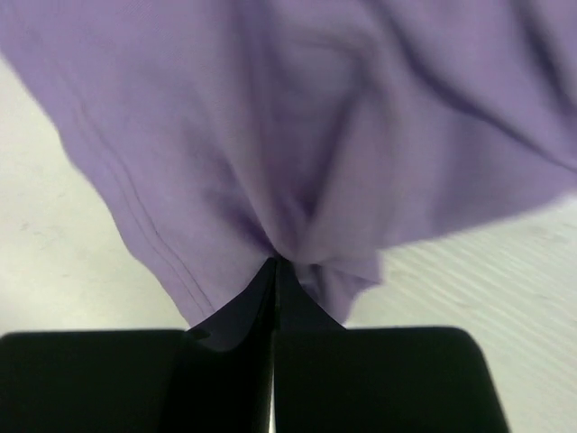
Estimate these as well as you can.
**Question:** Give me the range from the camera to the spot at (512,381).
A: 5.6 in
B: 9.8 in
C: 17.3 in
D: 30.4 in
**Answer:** A

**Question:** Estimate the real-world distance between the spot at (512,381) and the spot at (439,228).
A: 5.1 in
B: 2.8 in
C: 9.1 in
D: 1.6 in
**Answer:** B

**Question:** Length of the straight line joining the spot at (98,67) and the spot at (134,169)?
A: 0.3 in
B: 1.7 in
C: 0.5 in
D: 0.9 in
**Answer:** B

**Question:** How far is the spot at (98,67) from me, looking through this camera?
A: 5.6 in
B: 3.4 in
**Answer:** A

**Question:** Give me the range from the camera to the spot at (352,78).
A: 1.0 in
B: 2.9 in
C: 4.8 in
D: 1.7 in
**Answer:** C

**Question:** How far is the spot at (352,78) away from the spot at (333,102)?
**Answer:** 0.4 in

